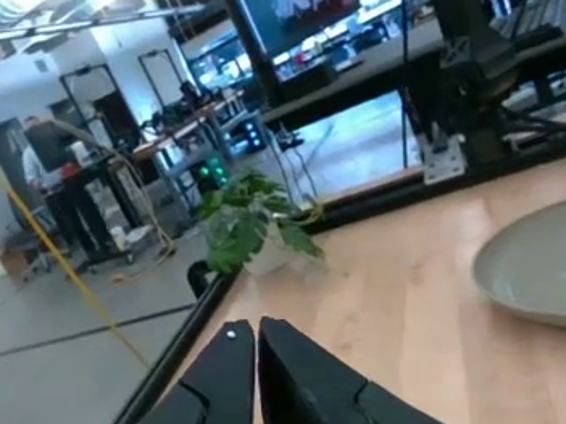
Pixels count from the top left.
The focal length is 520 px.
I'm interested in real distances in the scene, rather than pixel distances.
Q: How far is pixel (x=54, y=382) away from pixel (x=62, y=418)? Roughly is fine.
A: 0.5 meters
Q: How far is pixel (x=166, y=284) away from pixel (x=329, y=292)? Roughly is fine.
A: 3.1 meters
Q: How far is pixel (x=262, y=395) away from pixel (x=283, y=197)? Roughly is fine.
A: 0.6 meters
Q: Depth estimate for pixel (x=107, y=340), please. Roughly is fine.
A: 3.0 meters
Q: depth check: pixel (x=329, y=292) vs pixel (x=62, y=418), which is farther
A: Pixel (x=62, y=418)
